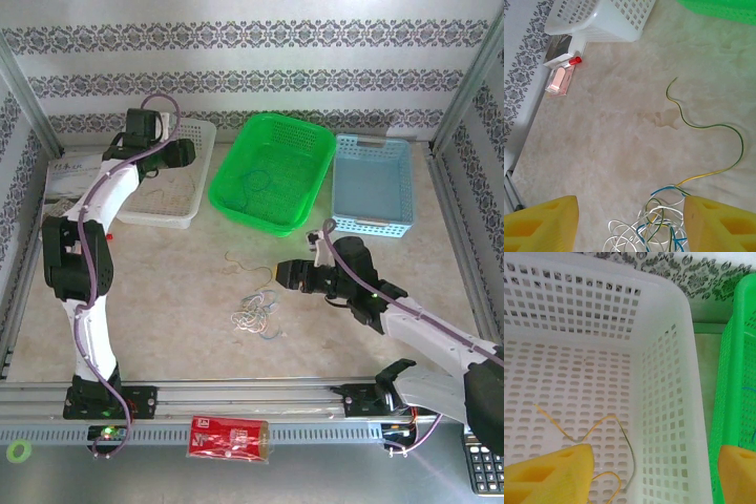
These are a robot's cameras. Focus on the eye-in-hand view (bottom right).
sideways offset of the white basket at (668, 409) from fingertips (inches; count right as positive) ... 0.5
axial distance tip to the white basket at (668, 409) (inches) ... 4.0
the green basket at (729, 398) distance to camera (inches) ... 8.2
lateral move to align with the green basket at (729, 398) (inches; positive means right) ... 2.9
